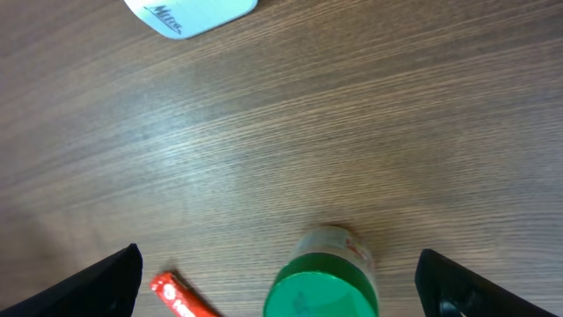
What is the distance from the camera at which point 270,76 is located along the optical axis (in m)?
0.24

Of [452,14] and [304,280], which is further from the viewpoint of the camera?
[452,14]

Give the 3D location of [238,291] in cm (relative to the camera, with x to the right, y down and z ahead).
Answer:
(-3.7, 12.4, 26.4)

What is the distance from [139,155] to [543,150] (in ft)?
1.09

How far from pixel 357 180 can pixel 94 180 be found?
0.881ft

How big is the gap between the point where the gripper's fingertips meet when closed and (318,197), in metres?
0.15

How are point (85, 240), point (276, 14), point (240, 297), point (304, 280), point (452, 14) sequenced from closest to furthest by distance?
point (304, 280) < point (452, 14) < point (276, 14) < point (240, 297) < point (85, 240)

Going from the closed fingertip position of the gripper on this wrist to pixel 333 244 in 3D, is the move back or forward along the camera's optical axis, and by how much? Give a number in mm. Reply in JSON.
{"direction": "forward", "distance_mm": 99}

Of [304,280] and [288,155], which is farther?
[288,155]

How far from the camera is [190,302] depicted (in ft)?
0.89

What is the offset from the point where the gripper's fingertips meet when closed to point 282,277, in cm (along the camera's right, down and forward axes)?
(0.3, 3.6, 7.3)

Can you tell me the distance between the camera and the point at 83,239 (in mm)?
311

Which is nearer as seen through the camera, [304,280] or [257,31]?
[304,280]

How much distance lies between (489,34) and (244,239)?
248 mm

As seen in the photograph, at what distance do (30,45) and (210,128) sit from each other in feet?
0.78

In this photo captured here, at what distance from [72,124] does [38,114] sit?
51 mm

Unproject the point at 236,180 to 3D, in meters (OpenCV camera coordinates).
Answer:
(-0.038, 0.021, 0.257)

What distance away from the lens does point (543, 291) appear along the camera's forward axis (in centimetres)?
20.0

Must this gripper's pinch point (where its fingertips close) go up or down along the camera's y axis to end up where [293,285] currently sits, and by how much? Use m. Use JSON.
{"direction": "down", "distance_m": 0.038}

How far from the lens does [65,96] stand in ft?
0.99

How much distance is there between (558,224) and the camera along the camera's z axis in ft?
0.64

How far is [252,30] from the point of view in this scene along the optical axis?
0.24 meters

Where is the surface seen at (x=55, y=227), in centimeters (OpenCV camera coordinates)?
(-25.3, 7.9, 32.1)

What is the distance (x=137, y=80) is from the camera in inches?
10.90

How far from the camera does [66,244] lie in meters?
0.32

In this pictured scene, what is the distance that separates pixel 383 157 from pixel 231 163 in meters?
0.13

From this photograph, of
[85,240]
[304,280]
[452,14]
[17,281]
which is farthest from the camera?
[17,281]
